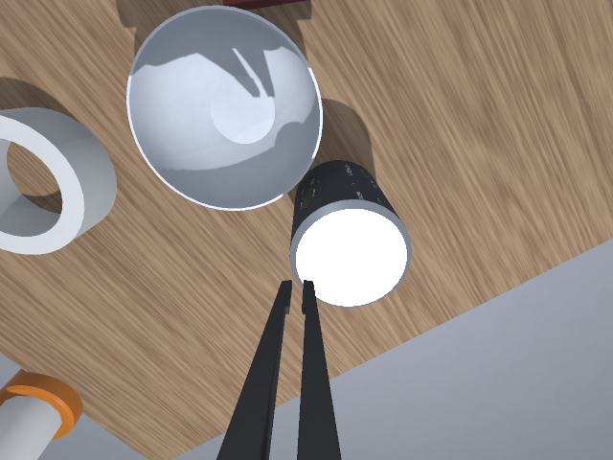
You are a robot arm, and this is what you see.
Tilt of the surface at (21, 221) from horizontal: 90 degrees
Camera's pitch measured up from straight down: 24 degrees
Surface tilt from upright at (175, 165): 17 degrees
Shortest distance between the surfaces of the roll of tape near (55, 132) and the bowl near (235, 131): 0.062 metres
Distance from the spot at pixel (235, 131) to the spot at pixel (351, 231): 0.142 metres
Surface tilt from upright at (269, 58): 40 degrees
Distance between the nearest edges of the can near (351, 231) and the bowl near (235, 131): 0.010 metres
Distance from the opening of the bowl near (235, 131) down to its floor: 0.062 metres
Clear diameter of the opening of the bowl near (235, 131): 0.119 metres
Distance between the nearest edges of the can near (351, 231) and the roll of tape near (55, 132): 0.156 metres
